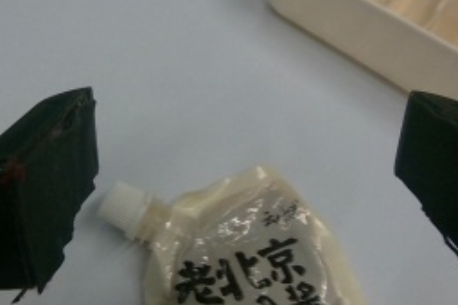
Please say which way the white cap at (x=126, y=203) must be moved horizontally for it to be centred in this photo.
[A] left [B] right
B
What 3D move in camera directions (left/right, up/down, forward/back) takes the packet at (x=246, y=259) to the position of the white cap at (x=126, y=203)?
[A] right: 0.049 m; down: 0.024 m; back: 0.003 m [B] left: 0.049 m; up: 0.024 m; back: 0.003 m [C] right: 0.049 m; up: 0.024 m; back: 0.003 m [D] left: 0.049 m; down: 0.024 m; back: 0.003 m
B
Does the white cap at (x=126, y=203) stay within the width that fits between gripper fingers opened to 0.03 m?
[A] Yes [B] No
A
